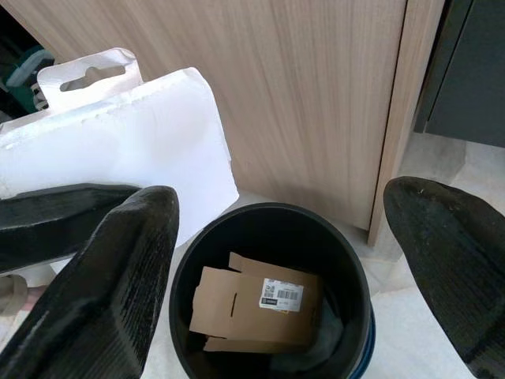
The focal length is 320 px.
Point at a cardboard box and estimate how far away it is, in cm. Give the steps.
Pixel: (262, 308)
Endpoints: (250, 352), (262, 263)
Span in pixels = √((262 - 250)² + (352 - 263)²) = 90 px
Actual span ≈ 15.4 cm
Depth = focal length · actual span / span in pixels = 320 · 15.4 / 90 = 54.8 cm
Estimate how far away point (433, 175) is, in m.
0.74
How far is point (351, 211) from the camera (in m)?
0.59
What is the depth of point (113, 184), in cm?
12.0
